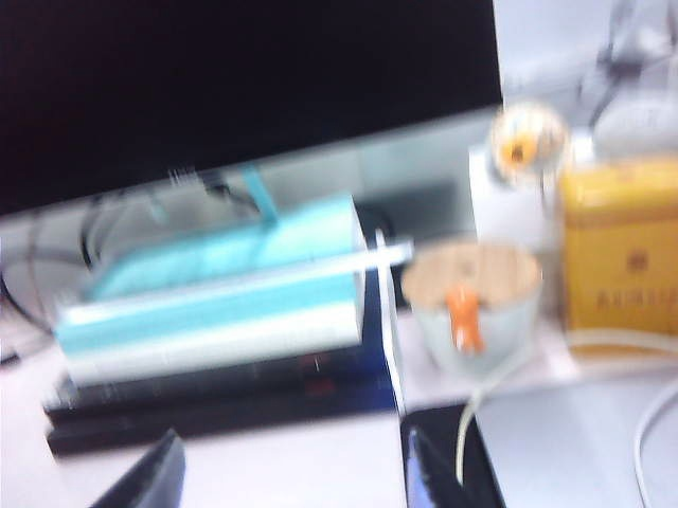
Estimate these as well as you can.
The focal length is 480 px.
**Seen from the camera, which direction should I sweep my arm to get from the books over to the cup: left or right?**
right

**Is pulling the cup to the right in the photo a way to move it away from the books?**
yes

